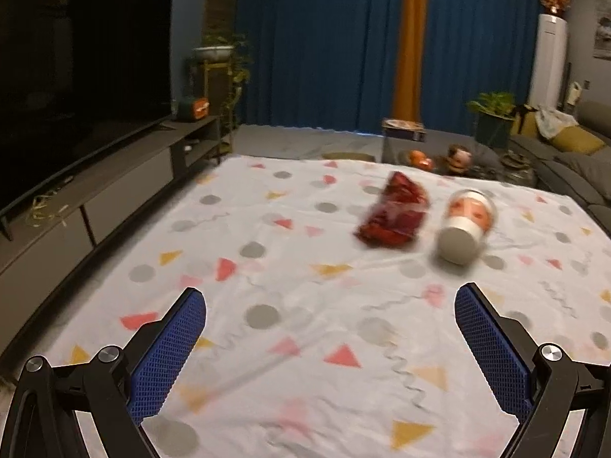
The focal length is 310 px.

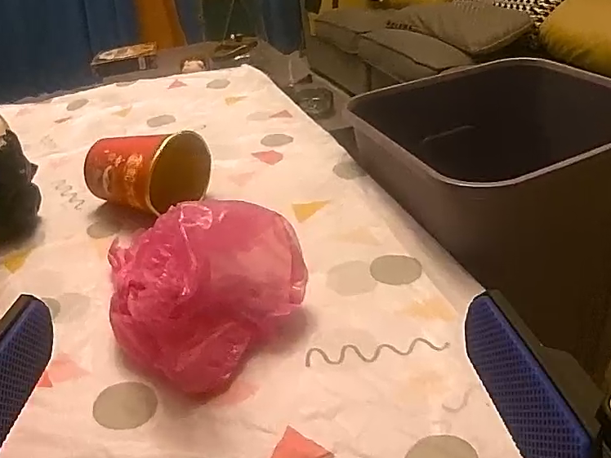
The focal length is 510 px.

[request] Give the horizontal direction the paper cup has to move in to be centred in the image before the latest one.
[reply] left
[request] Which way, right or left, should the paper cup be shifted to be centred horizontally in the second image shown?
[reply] right
